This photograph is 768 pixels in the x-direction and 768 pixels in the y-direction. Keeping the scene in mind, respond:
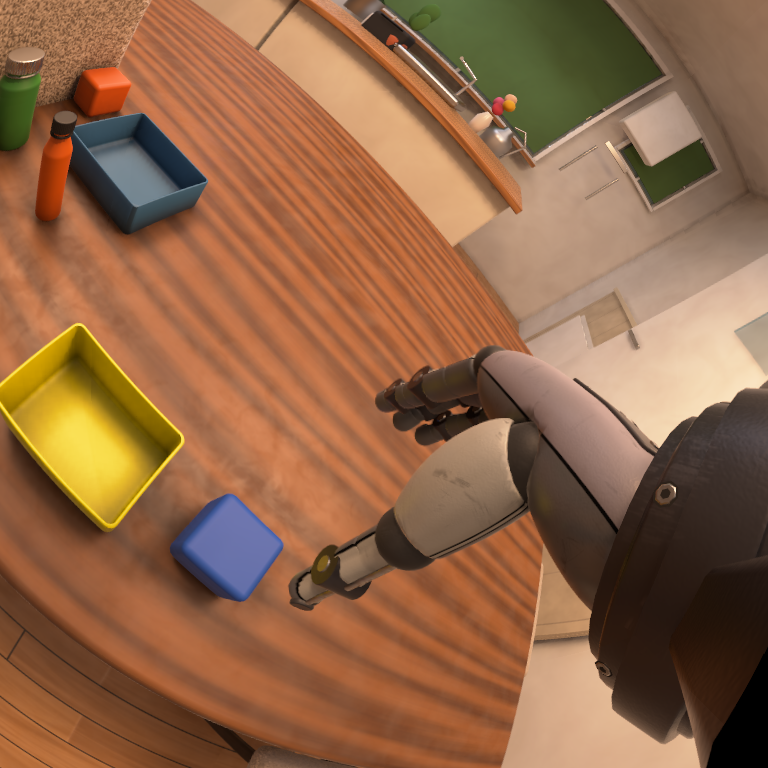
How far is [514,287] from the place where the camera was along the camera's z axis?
3.593 metres

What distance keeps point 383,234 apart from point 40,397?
0.722 m

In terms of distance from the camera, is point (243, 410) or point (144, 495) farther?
point (243, 410)

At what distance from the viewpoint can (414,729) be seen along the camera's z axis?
33.2cm

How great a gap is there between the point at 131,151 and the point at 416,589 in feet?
2.428

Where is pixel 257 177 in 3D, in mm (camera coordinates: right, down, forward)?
(-222, -363, 560)

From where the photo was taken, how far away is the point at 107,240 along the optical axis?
0.325 meters

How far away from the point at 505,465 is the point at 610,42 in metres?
3.814

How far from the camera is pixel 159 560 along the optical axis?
0.258 metres

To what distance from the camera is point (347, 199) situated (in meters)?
0.744

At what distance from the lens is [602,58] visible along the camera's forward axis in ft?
6.157

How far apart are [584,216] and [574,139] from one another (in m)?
0.741

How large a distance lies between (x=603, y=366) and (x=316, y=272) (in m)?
2.145

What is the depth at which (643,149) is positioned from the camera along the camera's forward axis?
6.807 feet

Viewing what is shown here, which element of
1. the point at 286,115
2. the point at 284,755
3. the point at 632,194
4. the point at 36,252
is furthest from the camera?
the point at 632,194

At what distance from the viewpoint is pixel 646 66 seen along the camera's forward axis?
1.747m

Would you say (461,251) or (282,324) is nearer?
(282,324)

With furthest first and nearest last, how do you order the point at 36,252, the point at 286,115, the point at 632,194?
1. the point at 632,194
2. the point at 286,115
3. the point at 36,252

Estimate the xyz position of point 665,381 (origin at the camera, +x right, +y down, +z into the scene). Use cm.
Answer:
(150.5, -1.3, 159.8)

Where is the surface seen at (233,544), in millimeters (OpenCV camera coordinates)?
(-120, 128, 261)

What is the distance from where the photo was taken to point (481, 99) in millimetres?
2507

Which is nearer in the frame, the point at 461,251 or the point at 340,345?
the point at 340,345

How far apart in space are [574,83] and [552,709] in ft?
13.404
